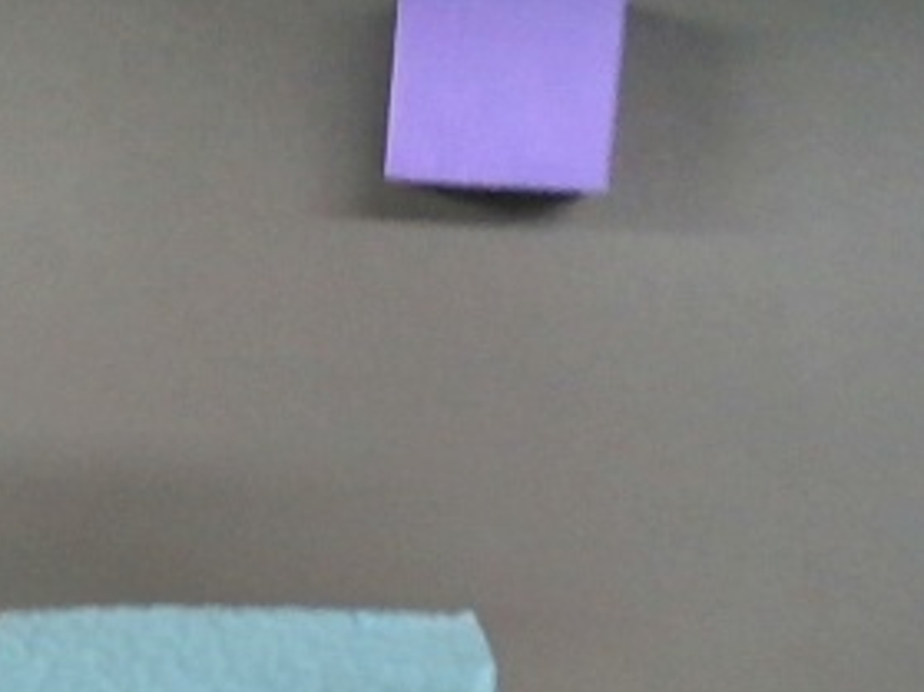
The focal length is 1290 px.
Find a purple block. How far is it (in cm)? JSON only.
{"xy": [511, 41], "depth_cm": 33.9}
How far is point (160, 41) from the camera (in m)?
0.411
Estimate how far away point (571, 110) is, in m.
0.342
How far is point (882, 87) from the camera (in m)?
0.382
